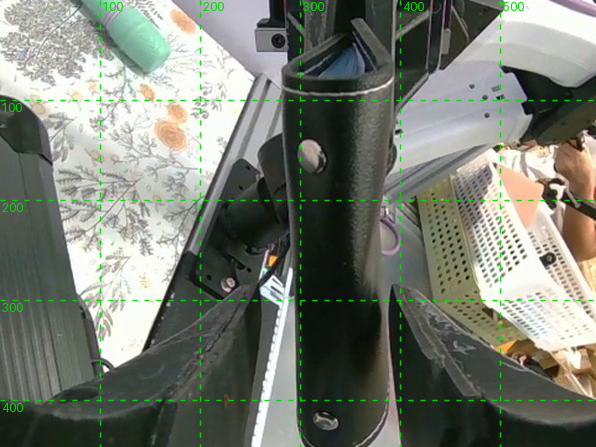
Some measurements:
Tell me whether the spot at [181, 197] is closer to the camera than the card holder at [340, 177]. No.
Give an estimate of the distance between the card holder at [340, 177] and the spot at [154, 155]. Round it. 49cm.
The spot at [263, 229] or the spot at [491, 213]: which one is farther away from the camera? The spot at [491, 213].
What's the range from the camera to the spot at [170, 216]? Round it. 54cm.
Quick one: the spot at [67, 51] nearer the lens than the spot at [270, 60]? Yes.
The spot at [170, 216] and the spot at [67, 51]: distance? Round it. 20cm.
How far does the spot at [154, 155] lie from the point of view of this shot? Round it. 57cm.
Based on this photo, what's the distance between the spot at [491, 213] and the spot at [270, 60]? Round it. 41cm.
